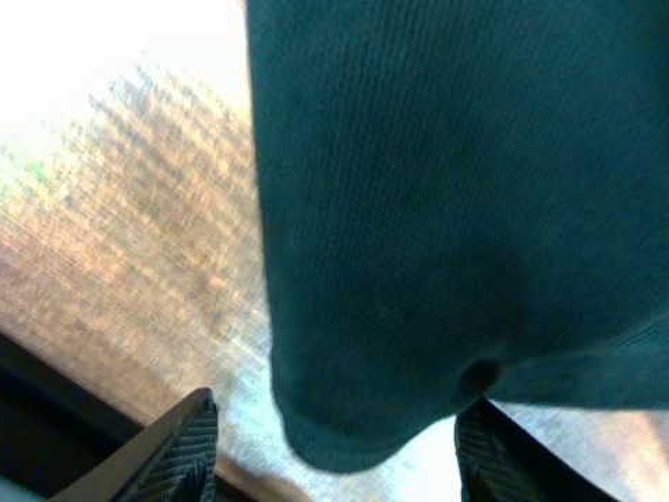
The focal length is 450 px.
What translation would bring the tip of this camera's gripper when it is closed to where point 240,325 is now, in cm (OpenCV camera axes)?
(-2.1, -1.7, 0.5)

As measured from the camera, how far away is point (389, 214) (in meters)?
0.065

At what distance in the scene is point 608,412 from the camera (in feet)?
0.351

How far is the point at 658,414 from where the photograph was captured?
106mm

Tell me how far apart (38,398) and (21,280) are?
1.33 inches

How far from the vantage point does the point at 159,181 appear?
82 mm

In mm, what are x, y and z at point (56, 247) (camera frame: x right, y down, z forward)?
(-56, -1, 92)

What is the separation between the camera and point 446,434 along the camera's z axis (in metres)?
0.117

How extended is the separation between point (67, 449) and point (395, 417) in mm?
87

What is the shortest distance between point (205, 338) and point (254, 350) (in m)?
0.011

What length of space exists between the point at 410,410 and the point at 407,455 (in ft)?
0.157

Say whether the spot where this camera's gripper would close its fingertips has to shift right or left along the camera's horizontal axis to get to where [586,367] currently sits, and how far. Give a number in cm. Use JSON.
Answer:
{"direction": "right", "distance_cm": 5.1}

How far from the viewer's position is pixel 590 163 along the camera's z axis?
61 mm

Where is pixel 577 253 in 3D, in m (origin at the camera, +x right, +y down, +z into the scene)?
(0.037, 0.000, 0.068)

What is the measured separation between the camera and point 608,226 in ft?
0.216

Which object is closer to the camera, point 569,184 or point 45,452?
point 569,184

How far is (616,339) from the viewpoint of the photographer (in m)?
0.080

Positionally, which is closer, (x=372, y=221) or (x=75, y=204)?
(x=372, y=221)

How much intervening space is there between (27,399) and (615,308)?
0.131m

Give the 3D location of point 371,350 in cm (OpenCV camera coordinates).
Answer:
(0.6, 1.7, 7.6)

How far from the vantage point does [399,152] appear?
0.197ft

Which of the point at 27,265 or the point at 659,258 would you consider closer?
the point at 659,258

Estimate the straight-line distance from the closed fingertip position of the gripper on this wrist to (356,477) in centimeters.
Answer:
4.7

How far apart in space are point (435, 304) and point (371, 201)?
0.81 inches

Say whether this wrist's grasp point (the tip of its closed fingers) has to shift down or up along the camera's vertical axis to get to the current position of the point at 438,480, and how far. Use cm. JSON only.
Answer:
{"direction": "down", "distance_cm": 3.2}
